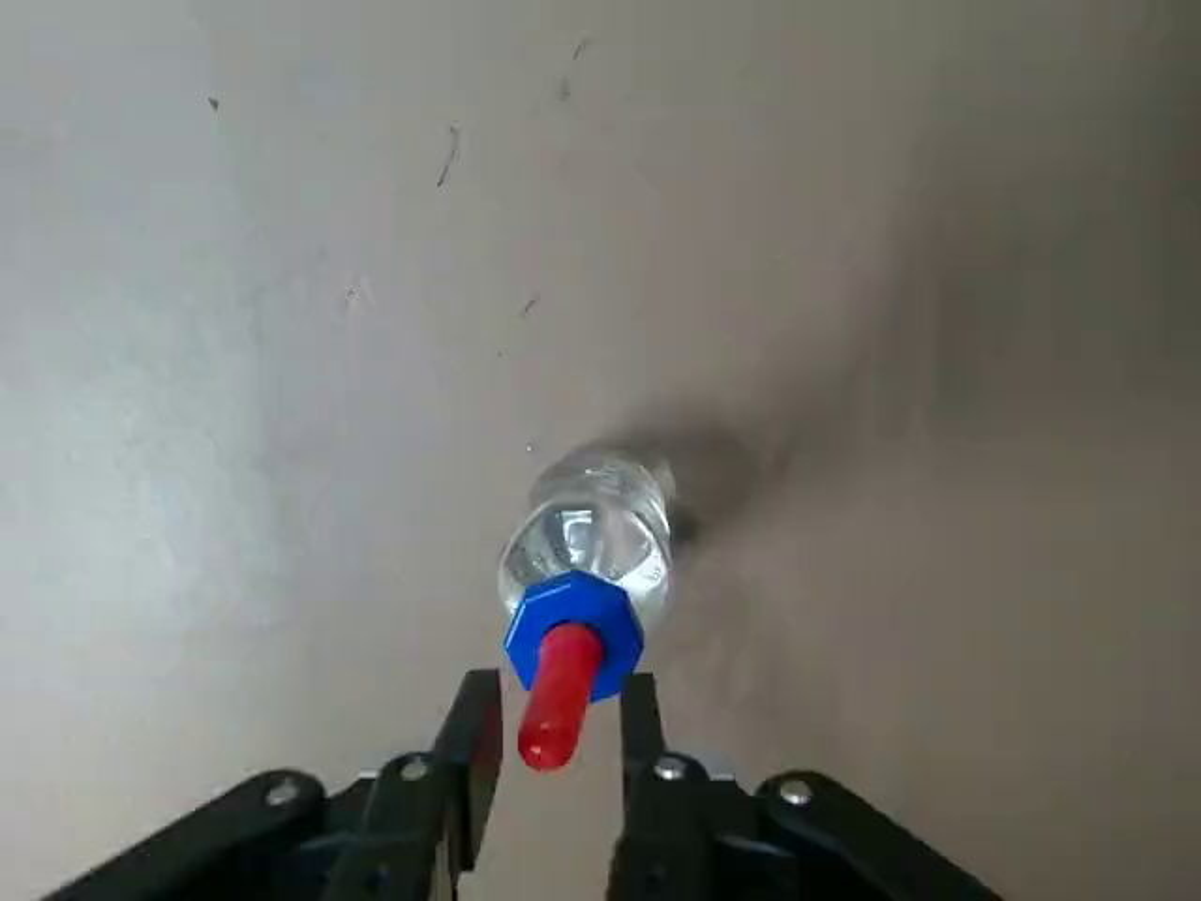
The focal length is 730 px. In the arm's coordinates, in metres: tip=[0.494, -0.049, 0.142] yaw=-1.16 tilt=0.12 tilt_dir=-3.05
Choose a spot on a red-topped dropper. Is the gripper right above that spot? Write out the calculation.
Red-topped dropper: pixel (573, 648)
Where the gripper would land: (564, 697)
Gap right in the image ≈ 0.000 m
Gap up in the image ≈ 0.001 m
Image right, in the arm's axes = (cos(yaw), sin(yaw)) = (cos(-1.16), sin(-1.16)) = (0.399, -0.917)
Image up, in the arm's axes = (-sin(yaw), cos(yaw)) = (0.917, 0.399)
Move = gap right × image right + gap up × image up = 0.000 × (0.399, -0.917) + 0.001 × (0.917, 0.399) = (0.001, 0.000) m
Goal = tip + move = (0.494, -0.049) + (0.001, 0.000) = (0.495, -0.049) m
Length of the move = √(0.001² + 0.000²) = 0.001 m
Lined up (within 0.02 m)? 0.001 < 0.02, so yes
